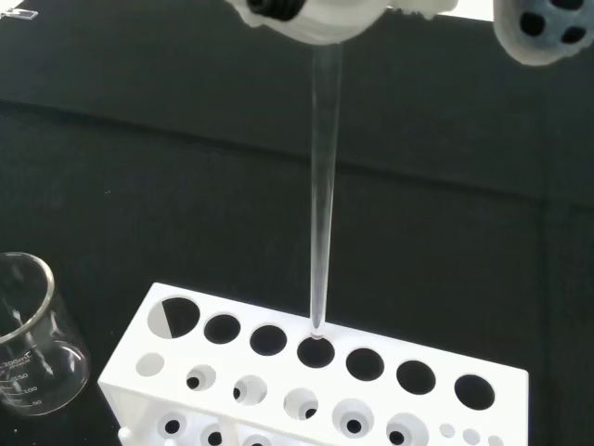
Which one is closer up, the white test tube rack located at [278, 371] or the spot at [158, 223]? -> The white test tube rack located at [278, 371], it seems.
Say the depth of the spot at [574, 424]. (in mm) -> About 389 mm.
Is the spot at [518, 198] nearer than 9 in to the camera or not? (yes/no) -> no
